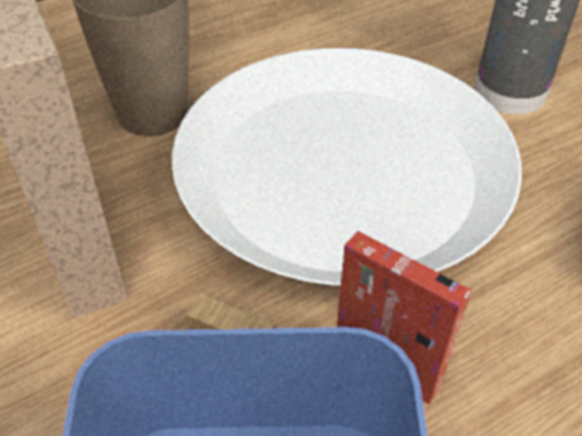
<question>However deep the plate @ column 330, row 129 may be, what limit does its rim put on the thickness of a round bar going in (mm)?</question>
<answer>244</answer>
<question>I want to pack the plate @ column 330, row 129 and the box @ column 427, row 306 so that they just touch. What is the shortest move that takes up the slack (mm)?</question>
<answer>18</answer>
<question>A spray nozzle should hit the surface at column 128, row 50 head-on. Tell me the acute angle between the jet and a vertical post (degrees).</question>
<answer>85</answer>
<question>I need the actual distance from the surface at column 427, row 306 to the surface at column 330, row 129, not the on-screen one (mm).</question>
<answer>245</answer>
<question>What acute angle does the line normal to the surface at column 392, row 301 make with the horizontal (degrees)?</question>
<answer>0</answer>
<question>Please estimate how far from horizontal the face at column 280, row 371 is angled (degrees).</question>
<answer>90</answer>
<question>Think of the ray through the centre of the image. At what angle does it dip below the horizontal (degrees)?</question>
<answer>47</answer>
